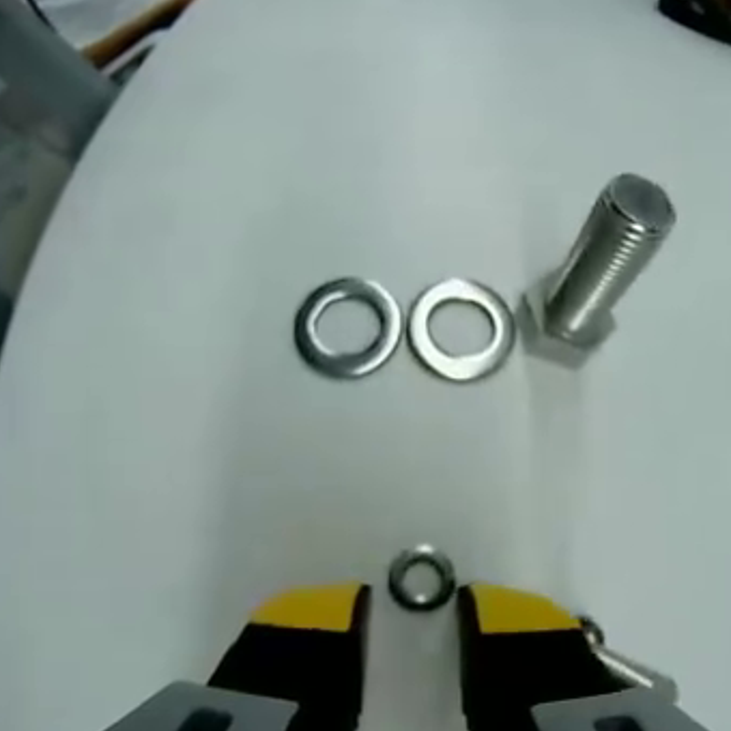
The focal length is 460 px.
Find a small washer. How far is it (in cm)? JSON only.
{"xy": [340, 366], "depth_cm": 14.3}
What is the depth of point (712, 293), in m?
0.153
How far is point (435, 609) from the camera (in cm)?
11.9
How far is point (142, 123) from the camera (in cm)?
19.6
